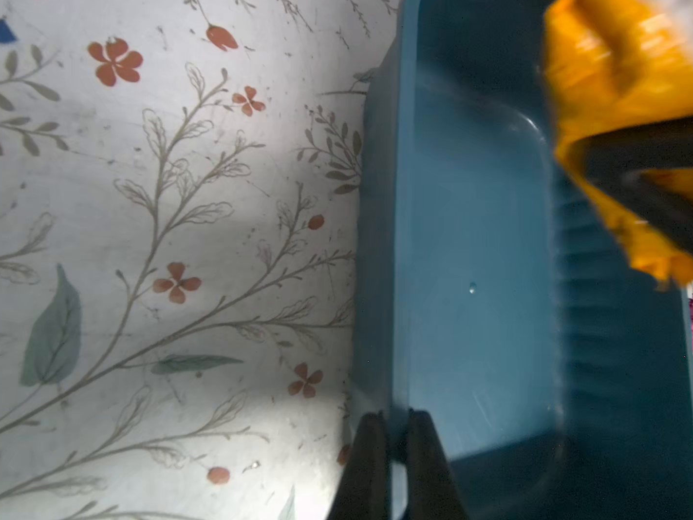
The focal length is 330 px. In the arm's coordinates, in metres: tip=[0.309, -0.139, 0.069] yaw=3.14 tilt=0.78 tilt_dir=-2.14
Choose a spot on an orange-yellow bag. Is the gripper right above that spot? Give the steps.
Orange-yellow bag: at (662, 47)
Spot straight below the gripper: (333, 387)
Error right in the image: about 0.044 m
Error up in the image: about 0.090 m
Image right, in the arm's axes = (cos(yaw), sin(yaw)) = (cos(3.14), sin(3.14)) = (-1.000, 0.002)
Image up, in the arm's axes = (-sin(yaw), cos(yaw)) = (-0.002, -1.000)
Move = error right * image right + error up * image up = 0.044 * (-1.000, 0.002) + 0.090 * (-0.002, -1.000) = (-0.044, -0.090) m
New position = tip + move = (0.309, -0.139) + (-0.044, -0.090) = (0.265, -0.229) m
Distance to move = sqrt((-0.044)^2 + (-0.090)^2) = 0.100 m
Lined up (within 0.02 m)? 0.100 >= 0.02, so no
